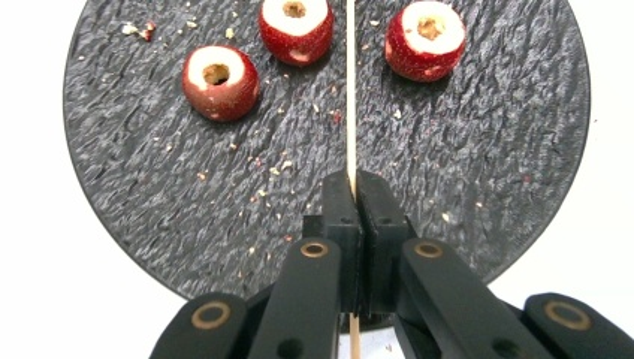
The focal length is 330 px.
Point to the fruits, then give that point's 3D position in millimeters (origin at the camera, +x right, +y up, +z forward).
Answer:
(296, 27), at (-8, 60, 127)

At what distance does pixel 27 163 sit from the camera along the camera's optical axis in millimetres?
145

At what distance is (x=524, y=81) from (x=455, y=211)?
0.207ft

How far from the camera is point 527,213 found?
115mm

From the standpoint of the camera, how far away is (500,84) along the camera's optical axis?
0.135 m

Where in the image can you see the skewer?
(349, 90)

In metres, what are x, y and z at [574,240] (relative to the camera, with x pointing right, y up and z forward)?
(0.106, -0.025, 0.132)

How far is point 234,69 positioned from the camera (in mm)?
125

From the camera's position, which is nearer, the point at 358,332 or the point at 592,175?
the point at 358,332

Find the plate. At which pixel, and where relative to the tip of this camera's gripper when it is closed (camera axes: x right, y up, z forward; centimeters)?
(485, 150), offset (5.7, 1.9, 1.5)

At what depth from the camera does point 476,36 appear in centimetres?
14.2

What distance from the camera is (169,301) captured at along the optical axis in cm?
13.0

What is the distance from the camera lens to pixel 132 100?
0.133 meters

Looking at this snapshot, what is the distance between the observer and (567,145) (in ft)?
0.394

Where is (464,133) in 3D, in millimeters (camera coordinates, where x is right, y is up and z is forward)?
(60, 19, 132)

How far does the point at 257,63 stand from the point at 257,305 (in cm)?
11.2

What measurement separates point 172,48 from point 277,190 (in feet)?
0.264

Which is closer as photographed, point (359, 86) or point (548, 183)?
point (548, 183)

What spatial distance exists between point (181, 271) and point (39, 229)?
0.077 meters

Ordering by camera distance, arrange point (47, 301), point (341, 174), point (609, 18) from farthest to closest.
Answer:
point (609, 18) → point (47, 301) → point (341, 174)
